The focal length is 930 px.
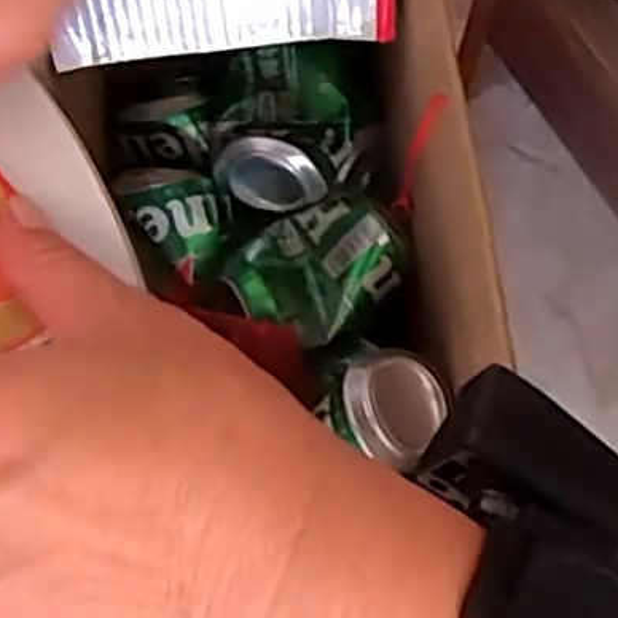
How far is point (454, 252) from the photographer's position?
430 mm

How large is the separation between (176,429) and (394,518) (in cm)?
4.6

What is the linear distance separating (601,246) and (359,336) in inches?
8.85

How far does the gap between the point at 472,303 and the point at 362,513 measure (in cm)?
24.5

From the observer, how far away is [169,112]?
566 mm

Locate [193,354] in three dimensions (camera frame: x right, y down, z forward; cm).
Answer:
(-2.4, 0.9, 19.3)

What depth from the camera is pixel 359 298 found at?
1.713ft

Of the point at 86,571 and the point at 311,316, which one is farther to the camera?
the point at 311,316

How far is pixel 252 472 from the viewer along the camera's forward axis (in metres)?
0.18

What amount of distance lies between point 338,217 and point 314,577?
1.233ft

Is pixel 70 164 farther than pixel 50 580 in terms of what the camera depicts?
Yes

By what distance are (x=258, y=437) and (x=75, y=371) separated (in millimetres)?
39

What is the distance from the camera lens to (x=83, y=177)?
0.821 feet

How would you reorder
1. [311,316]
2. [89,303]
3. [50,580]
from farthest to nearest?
[311,316] > [89,303] > [50,580]

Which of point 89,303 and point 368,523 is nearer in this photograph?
point 368,523

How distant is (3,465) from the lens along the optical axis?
0.588 feet

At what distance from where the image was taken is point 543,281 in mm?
657

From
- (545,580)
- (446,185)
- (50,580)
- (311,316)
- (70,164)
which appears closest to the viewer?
(545,580)

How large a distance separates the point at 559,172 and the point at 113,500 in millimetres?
549

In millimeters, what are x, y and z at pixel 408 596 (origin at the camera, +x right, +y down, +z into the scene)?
(18, 52, 170)

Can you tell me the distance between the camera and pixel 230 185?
0.55 meters

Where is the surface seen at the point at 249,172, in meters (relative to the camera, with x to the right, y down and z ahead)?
(-0.035, -0.079, 0.535)

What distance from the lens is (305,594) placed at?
176 millimetres
